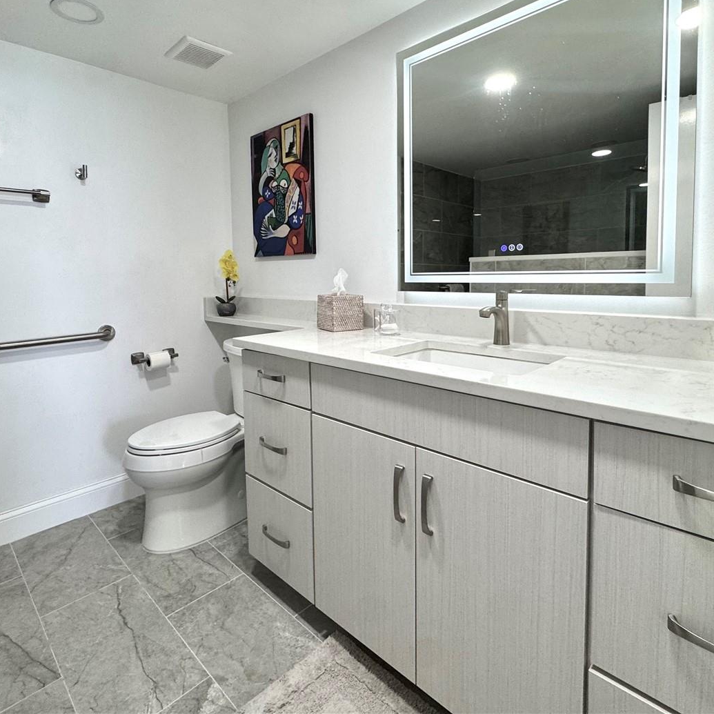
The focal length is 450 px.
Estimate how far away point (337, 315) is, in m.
1.763
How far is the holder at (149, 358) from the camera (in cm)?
232.5
